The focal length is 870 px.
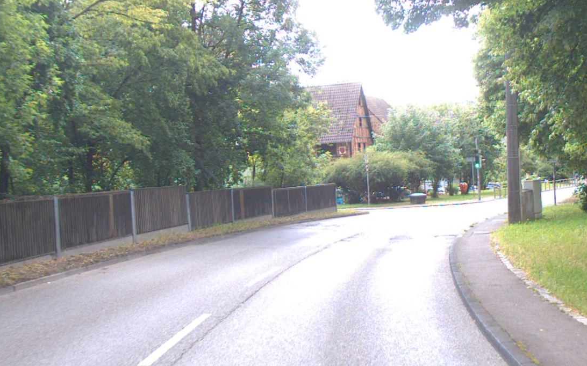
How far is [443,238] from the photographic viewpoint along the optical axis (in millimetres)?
24693

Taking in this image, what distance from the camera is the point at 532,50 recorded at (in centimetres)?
1647

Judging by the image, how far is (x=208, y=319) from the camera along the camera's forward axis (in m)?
10.2

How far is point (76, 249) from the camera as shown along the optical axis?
16634mm

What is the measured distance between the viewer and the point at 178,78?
2354cm

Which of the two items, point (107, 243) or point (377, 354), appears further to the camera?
point (107, 243)

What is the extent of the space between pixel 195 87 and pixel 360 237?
20.3 ft

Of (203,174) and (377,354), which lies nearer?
(377,354)

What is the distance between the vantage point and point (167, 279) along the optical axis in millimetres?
14584

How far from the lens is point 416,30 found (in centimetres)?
1645

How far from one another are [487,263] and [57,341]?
30.6 ft

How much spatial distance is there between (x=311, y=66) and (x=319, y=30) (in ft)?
4.32

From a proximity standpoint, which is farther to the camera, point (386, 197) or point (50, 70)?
point (386, 197)

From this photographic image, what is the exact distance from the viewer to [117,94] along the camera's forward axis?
23645 millimetres

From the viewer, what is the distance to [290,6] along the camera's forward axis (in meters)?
29.4

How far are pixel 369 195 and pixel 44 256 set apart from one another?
4801cm

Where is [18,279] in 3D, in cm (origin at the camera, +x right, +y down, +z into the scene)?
(-413, 139, 1320)

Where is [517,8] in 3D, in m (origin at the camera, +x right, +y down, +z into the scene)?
(4.07, -3.02, 15.65)

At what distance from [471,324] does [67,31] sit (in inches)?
361

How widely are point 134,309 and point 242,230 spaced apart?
626 inches

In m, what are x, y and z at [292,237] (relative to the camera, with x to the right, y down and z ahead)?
(-0.02, 1.50, 24.99)

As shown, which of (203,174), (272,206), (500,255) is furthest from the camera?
(272,206)

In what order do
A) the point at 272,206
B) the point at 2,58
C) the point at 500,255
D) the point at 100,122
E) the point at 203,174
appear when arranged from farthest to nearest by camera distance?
the point at 272,206 → the point at 203,174 → the point at 100,122 → the point at 500,255 → the point at 2,58
